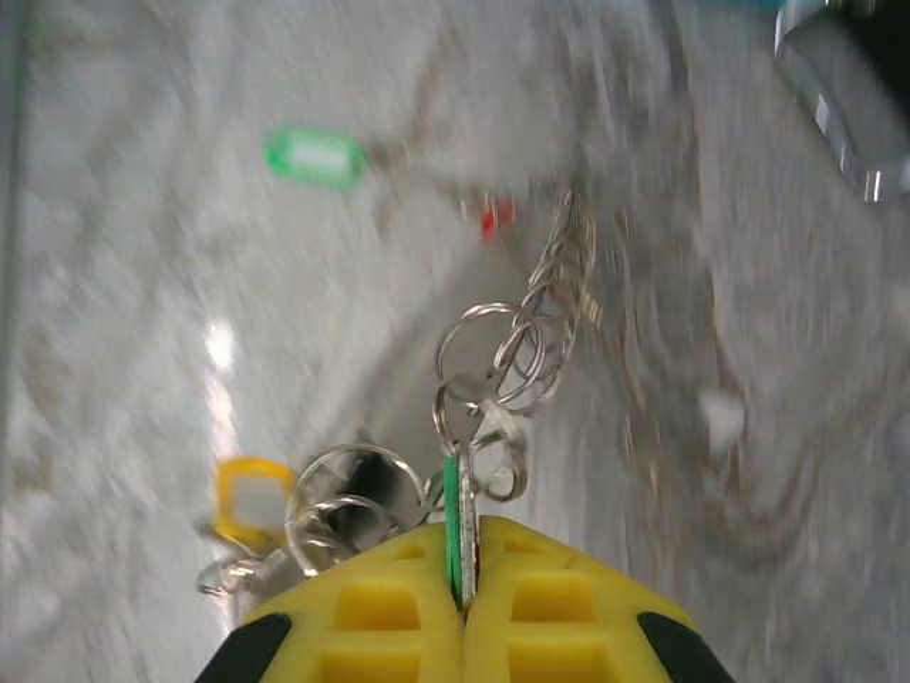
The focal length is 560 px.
Which half of the photo could you skip when looking for the green-tagged key at pixel column 307, row 155, left or right? right
Is a left pan the correct fix for the curved silvery metal plate at pixel column 876, row 24 being off-centre? no
Suppose a camera move to centre the green-tagged key at pixel column 307, row 155 is too large. Which side of centre will the green-tagged key at pixel column 307, row 155 end up on, left or right? right
